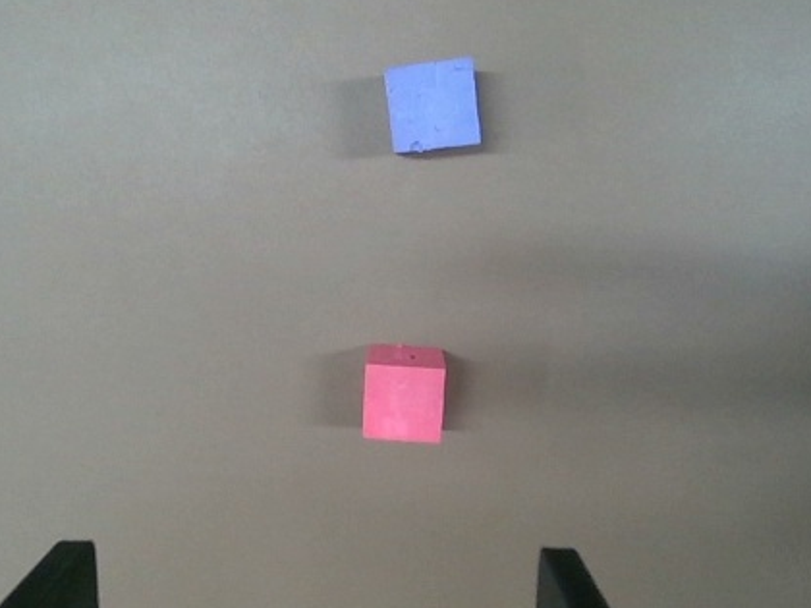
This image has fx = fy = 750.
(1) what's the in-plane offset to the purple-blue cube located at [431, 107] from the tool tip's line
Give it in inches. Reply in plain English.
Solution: Aligning the claw with the purple-blue cube located at [431, 107] in the gripper's own frame takes 2.2 inches to the right and 6.7 inches up.
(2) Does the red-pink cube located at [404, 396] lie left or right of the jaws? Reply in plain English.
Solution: In this image, the red-pink cube located at [404, 396] sits on the gripper's right.
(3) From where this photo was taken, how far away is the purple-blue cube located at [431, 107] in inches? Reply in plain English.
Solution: The distance between the lens and the purple-blue cube located at [431, 107] is 20.6 inches.
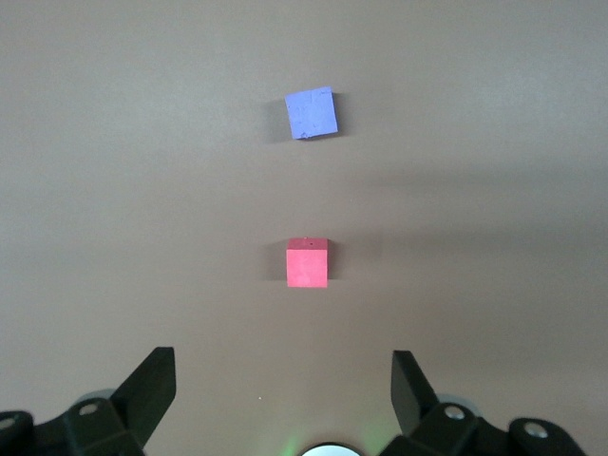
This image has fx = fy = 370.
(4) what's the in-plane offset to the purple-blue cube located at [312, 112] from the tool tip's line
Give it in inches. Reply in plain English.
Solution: Aligning the claw with the purple-blue cube located at [312, 112] in the gripper's own frame takes 0.6 inches to the right and 7.5 inches up.
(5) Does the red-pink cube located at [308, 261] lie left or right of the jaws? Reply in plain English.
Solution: In this image, the red-pink cube located at [308, 261] sits on the gripper's right.
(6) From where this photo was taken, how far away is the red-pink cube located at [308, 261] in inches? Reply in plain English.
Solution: The distance between the lens and the red-pink cube located at [308, 261] is 21.3 inches.
